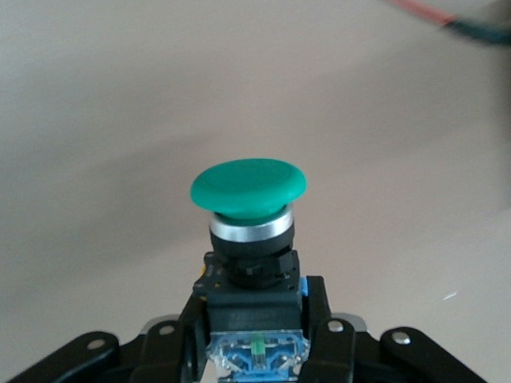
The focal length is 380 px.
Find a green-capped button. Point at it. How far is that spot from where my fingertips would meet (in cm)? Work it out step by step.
Where the fingertips would meet: at (261, 297), depth: about 16.4 cm
Green-capped button: at (241, 189), depth: about 12.7 cm
Forward = object depth - fingertip depth = 12.7 - 16.4 = -3.7 cm
Right of the fingertips: about -0.4 cm
Down from the fingertips: about -5.1 cm
Distance = sqrt(forward^2 + right^2 + down^2) = sqrt((-3.7)^2 + (-0.4)^2 + (-5.1)^2) = 6.3 cm
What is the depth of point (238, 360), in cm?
12.8
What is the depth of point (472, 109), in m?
0.295
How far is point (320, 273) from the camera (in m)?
0.337
